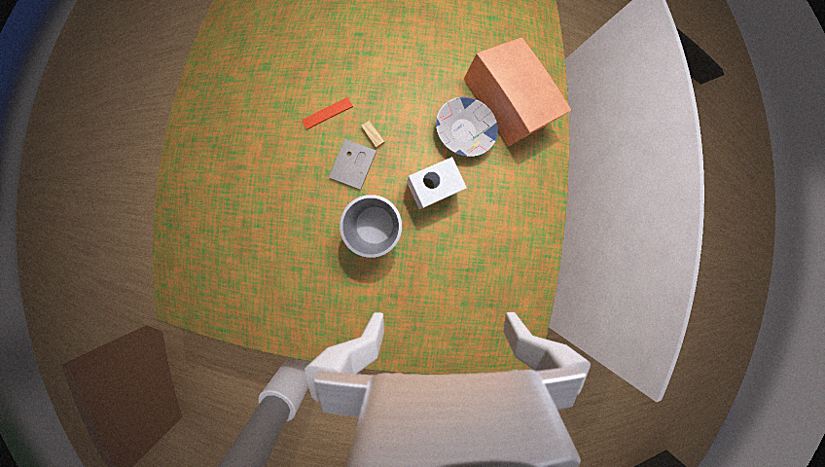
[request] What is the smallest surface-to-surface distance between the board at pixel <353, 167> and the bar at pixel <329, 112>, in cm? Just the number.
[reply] 5.5
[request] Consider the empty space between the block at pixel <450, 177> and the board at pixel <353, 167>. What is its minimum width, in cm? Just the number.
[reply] 7.2
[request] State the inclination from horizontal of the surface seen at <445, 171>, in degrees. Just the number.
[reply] 1
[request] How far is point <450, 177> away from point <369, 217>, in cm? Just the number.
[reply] 16.0
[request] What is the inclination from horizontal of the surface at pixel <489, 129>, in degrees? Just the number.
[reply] 44
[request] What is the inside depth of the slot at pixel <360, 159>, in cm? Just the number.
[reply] 0.4
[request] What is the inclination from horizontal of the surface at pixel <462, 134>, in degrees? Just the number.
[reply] 0
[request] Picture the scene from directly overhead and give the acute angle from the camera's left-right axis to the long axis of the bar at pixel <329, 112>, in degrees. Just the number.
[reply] 26
